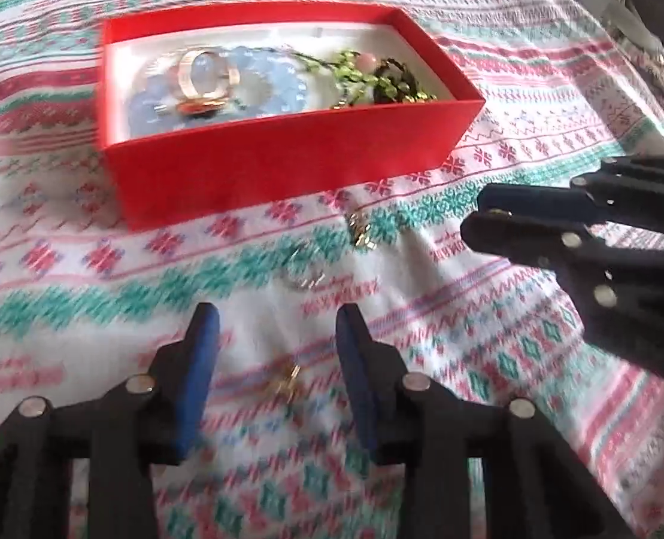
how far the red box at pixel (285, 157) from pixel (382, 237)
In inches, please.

about 2.5 inches

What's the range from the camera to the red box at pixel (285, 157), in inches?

about 5.7 inches

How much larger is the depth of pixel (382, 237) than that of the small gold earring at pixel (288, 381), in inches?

about 1.6 inches

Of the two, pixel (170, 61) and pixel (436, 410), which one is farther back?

pixel (170, 61)

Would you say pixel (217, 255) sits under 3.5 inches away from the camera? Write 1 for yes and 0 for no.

0

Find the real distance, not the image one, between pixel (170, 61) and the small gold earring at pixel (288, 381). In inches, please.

about 6.1 inches

